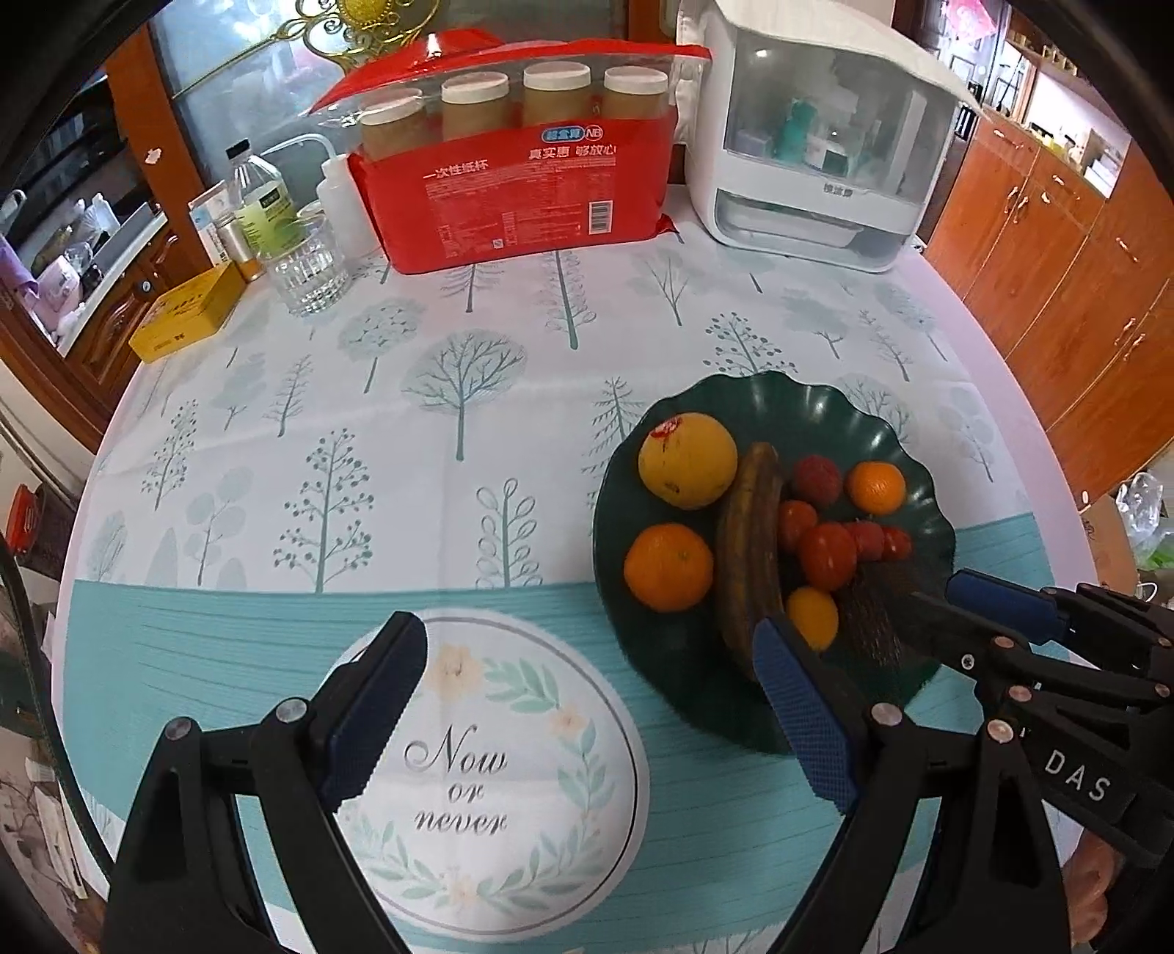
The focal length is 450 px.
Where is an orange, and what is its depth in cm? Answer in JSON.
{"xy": [668, 565], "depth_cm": 21.6}
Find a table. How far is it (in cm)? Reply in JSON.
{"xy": [514, 455], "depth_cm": 29.3}
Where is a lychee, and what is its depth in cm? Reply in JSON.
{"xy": [816, 476], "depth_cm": 24.6}
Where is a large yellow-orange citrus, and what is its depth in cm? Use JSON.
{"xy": [687, 461], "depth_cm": 23.1}
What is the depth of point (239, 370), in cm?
35.0
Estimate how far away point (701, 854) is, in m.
0.180
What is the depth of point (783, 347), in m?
0.336
